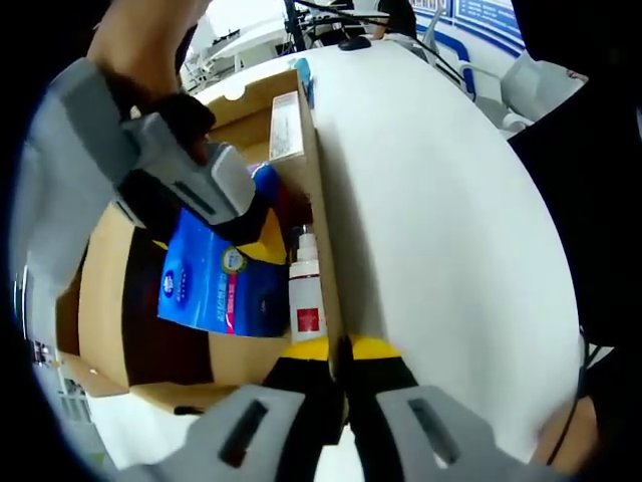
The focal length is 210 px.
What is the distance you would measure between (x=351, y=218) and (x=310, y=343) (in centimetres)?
12.4

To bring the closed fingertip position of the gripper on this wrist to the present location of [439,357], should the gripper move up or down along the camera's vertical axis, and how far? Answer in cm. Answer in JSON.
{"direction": "down", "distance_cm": 4.0}

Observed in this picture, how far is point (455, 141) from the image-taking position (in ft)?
0.702

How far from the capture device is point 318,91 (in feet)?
0.980

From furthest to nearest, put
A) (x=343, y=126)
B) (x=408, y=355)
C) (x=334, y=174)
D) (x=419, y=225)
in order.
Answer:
(x=343, y=126)
(x=334, y=174)
(x=419, y=225)
(x=408, y=355)

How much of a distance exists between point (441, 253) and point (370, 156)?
129 millimetres

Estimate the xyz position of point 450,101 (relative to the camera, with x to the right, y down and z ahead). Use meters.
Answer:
(0.194, -0.234, 0.251)

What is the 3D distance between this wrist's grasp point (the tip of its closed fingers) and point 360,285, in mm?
52

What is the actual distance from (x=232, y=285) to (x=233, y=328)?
0.026m

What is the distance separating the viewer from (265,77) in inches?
6.64

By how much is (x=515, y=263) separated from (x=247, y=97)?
1.100 ft

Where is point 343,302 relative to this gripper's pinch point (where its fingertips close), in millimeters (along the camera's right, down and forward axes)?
(10, -4, 40)

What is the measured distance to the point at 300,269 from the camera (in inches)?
5.75

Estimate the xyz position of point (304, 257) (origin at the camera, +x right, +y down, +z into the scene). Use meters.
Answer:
(-0.021, 0.010, 0.151)

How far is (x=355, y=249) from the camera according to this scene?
180 millimetres

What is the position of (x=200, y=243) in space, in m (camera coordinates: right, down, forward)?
(-0.095, 0.000, 0.129)

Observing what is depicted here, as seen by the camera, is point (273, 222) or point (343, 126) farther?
point (343, 126)

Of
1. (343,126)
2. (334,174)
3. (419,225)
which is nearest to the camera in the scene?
(419,225)

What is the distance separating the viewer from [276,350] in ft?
0.505

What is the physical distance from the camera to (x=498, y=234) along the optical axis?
163 millimetres

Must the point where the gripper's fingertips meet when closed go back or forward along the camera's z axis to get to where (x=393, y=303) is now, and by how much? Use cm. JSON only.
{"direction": "forward", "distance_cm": 3.3}

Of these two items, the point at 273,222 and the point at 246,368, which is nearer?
the point at 273,222

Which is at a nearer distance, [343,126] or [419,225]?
[419,225]

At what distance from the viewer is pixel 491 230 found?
16.5 centimetres

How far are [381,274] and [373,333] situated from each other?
0.158 ft

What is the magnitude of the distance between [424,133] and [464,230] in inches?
5.46

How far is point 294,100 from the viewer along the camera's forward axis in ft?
0.587
